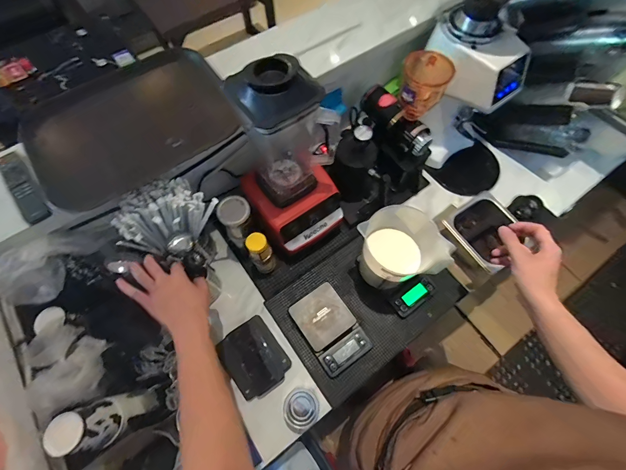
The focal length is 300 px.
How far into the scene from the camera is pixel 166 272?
0.545 metres

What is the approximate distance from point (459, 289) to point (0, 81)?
2242mm

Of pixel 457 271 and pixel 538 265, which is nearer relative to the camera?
pixel 538 265

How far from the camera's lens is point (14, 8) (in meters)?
1.746

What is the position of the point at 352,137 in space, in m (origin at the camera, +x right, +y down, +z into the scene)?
(0.097, -0.235, 0.731)

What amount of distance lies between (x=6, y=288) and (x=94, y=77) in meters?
1.536

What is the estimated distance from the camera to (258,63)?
0.452 meters

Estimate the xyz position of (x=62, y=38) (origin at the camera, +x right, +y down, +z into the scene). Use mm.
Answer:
(-1324, -1034, 1588)

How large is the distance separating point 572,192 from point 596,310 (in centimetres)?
101.8

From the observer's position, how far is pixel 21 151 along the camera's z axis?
1.846ft

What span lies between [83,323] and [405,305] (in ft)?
2.272

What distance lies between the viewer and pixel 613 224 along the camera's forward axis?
1.433m

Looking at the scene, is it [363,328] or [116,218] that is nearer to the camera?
[116,218]

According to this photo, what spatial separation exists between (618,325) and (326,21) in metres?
1.858

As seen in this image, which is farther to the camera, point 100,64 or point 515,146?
point 100,64

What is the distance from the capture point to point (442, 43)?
0.673 meters

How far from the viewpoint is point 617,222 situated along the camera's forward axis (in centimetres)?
142.7

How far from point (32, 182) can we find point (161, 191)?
0.209m

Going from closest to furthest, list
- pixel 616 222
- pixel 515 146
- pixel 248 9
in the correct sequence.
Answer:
pixel 515 146, pixel 616 222, pixel 248 9

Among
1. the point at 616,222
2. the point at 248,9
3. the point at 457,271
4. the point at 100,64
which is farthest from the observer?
the point at 248,9

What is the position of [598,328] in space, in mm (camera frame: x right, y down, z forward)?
(1403, 458, 1478)

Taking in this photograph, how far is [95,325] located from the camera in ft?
1.918

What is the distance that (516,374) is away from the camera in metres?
1.351
